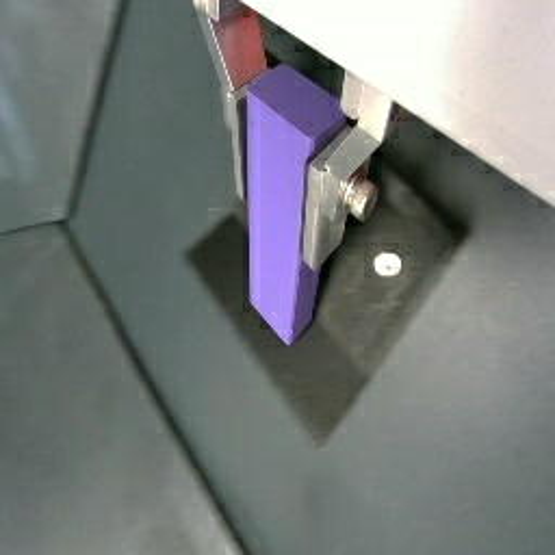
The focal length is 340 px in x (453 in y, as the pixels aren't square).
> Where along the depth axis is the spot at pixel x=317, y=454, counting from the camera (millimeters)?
about 219 mm
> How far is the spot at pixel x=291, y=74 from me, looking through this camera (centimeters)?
about 13.1 cm
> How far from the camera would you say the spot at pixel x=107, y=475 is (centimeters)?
about 27.2 cm
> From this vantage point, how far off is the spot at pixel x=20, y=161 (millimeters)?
about 322 mm
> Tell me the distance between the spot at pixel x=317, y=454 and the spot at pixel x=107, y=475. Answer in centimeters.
about 17.5 cm
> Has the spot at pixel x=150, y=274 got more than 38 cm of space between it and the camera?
no
